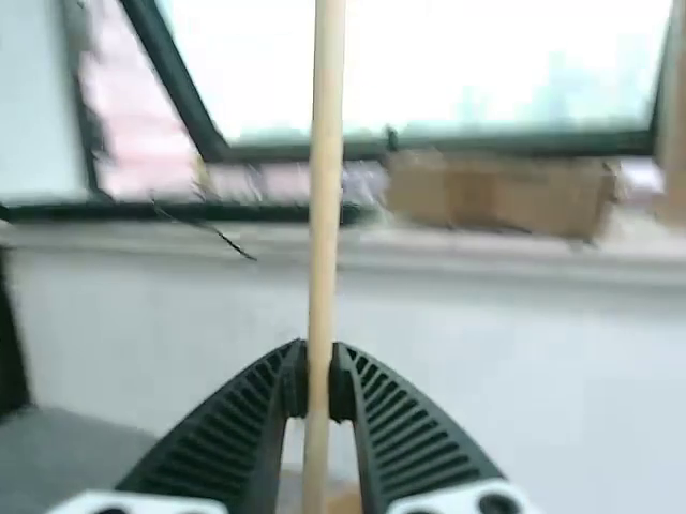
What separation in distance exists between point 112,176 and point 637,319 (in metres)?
0.745

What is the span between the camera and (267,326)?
0.543 meters

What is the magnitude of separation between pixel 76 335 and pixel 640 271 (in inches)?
26.40

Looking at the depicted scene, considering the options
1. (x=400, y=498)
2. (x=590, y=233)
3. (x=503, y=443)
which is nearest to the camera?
(x=400, y=498)

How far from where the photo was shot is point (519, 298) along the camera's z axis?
42.6 centimetres

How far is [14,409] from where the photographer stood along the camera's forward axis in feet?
2.248

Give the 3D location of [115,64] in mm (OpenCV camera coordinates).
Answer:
(-380, -307, 772)

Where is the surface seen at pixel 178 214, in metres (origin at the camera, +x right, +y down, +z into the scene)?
(-0.196, -0.048, 0.540)

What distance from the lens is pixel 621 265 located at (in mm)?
364

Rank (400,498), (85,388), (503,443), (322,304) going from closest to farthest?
1. (400,498)
2. (322,304)
3. (503,443)
4. (85,388)

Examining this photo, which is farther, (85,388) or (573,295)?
(85,388)

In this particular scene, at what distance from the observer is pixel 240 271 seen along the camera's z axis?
1.776 ft

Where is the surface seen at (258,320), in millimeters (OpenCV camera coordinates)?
(-108, 71, 546)

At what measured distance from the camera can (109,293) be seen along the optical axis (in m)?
0.625

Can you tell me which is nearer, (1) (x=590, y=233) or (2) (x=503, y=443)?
(1) (x=590, y=233)

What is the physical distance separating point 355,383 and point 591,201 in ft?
1.053

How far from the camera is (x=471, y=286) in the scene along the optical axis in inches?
17.35

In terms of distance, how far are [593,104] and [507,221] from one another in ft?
0.856

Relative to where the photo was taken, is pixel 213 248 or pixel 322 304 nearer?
pixel 322 304

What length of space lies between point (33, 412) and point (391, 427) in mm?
787

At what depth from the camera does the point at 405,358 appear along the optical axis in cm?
48.4

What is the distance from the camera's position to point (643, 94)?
0.540m

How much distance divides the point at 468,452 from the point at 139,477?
0.056m
